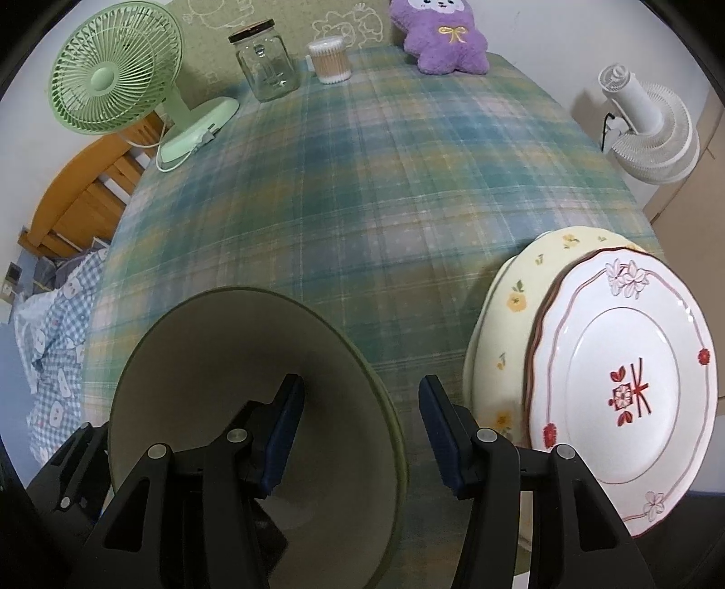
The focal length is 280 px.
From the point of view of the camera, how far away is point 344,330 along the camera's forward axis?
18.3 centimetres

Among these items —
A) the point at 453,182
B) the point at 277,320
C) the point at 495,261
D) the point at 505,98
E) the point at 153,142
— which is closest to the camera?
the point at 277,320

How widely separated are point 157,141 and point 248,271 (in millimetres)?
531

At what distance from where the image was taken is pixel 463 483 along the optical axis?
0.06m

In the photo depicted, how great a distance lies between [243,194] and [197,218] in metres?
0.06

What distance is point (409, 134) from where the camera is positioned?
243 mm

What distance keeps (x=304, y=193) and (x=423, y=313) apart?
0.502ft

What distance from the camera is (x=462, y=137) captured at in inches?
9.10

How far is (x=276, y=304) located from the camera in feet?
0.30

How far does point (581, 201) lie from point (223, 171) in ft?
1.27

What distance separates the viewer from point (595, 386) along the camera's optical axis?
11.5cm

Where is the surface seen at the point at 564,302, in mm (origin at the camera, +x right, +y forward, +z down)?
(107, 119, -4)

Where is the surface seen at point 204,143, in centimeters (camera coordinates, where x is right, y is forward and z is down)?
(-23.7, 31.7, -25.2)

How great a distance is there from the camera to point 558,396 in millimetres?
109

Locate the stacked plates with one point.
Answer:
(625, 385)

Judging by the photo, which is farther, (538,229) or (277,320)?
(538,229)

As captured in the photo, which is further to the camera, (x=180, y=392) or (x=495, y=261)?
(x=495, y=261)

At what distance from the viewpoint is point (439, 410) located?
0.09 meters
